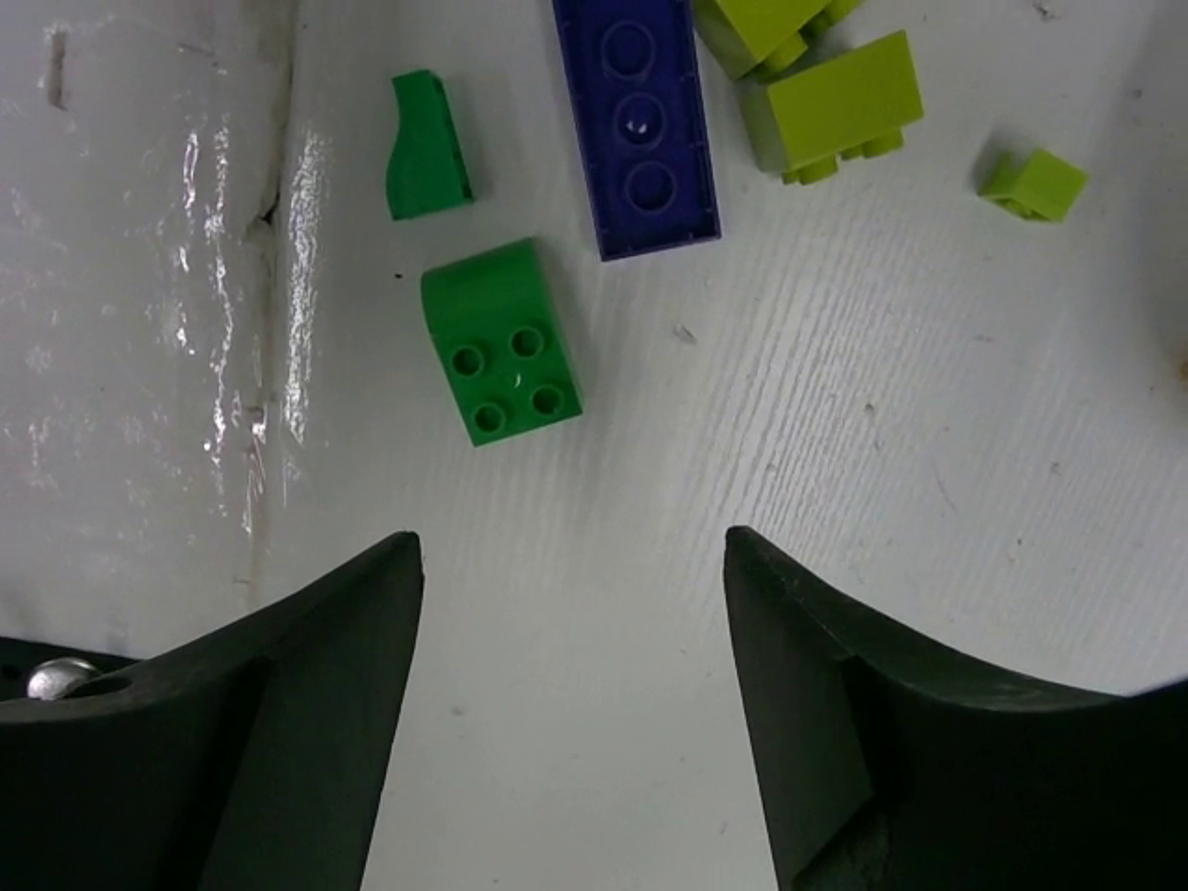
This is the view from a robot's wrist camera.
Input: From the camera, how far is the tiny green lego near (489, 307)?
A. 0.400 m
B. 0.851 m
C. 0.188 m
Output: C
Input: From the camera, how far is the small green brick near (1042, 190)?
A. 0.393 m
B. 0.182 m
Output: B
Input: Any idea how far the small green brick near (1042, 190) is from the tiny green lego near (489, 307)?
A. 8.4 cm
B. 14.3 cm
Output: B
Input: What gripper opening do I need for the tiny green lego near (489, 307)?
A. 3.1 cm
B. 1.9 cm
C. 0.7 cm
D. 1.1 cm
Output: A
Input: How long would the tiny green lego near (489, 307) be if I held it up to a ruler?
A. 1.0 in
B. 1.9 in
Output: B
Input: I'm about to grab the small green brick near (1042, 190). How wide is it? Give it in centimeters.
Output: 2.1 cm
